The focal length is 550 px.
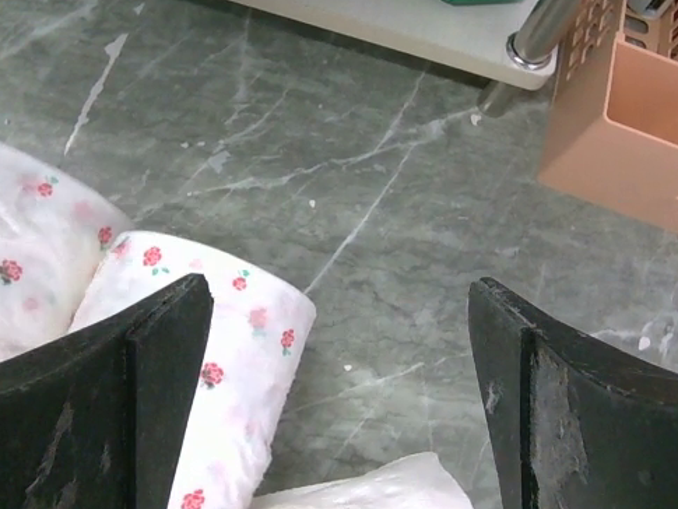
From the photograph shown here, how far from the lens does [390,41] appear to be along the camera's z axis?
34.6 cm

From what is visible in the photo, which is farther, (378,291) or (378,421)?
(378,291)

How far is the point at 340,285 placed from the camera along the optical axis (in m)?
0.350

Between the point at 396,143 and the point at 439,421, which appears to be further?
the point at 396,143

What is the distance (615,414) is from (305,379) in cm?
27.2

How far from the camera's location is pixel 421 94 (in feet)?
1.314

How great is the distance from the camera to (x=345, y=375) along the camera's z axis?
33.4 cm

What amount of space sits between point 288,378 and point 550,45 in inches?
9.84

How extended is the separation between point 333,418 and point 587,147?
0.749 ft

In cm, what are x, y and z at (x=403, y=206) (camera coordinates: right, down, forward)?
(4.4, -3.3, 37.2)

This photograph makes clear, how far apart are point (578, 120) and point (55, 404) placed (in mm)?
348

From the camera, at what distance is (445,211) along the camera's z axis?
374 mm

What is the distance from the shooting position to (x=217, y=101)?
378mm

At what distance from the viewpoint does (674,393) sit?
68 mm

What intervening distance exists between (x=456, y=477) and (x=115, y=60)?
13.77 inches

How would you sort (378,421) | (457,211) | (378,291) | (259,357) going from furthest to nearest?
(457,211) → (378,291) → (378,421) → (259,357)

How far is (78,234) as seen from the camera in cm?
25.5

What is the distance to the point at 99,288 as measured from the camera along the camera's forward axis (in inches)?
9.70

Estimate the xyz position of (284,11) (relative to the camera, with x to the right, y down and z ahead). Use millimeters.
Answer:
(-35, -156, 345)

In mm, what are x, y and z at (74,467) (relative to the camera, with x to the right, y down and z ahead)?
(-36, 29, 79)

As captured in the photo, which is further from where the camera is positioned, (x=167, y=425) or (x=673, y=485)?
(x=167, y=425)

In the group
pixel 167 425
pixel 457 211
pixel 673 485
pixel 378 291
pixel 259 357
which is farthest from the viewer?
pixel 457 211

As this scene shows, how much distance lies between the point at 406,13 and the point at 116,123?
203mm
